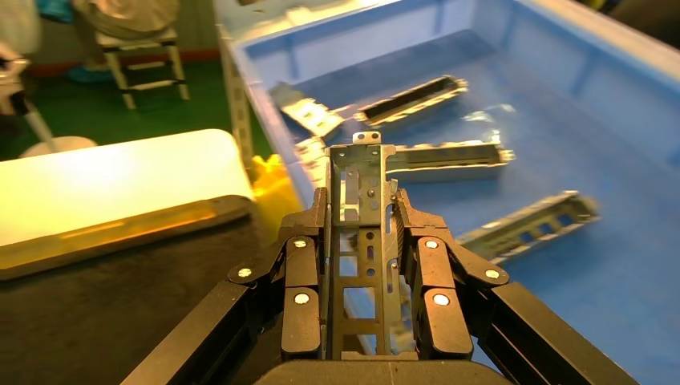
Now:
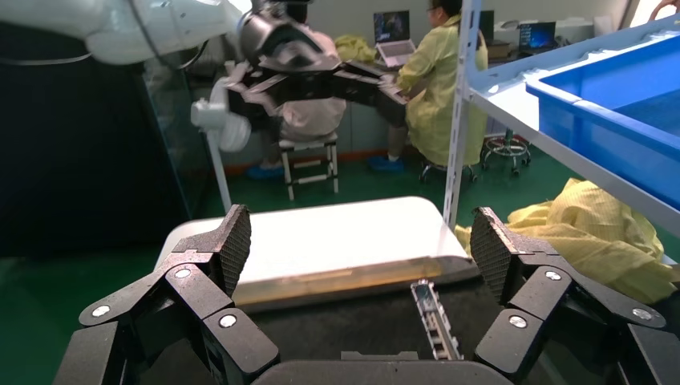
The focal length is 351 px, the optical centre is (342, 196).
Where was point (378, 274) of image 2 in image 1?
[149, 223]
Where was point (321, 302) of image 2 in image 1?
[80, 260]
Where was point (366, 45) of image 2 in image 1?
out of view
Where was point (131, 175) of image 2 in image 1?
out of view
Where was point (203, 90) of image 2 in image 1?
out of view
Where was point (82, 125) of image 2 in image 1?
out of view
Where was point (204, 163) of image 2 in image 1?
out of view
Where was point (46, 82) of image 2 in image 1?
out of view
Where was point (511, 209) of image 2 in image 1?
hidden
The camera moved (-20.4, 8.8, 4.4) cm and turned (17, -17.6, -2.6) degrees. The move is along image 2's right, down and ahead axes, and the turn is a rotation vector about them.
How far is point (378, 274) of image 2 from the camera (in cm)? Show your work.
Same point in image 1: (149, 223)
Lens distortion: small
Corrected for the turn = (149, 223) rotated by (-17, 17.6, 2.6) degrees = (262, 318)
Shift in x = 262 - 378 = -116 px
Pixels from centre = 262 - 342 = -80 px
Depth = (focal length * move right - pixels from centre * move ahead) / shift = (351 * (-20.4) - (-80) * 4.4) / (-116) = (-7160.4 - (-352)) / (-116) = -6808.4 / (-116) = 58.7 cm
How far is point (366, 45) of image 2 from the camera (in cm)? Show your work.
Same point in image 1: out of view, so can't triangulate
Depth ~ 259.4 cm
